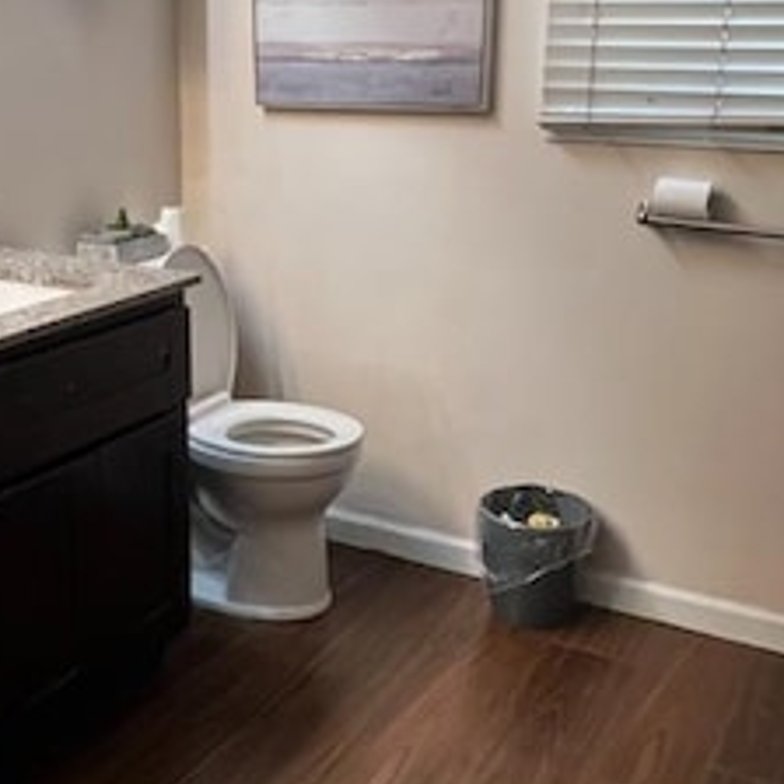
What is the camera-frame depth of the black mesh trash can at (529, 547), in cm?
267.4
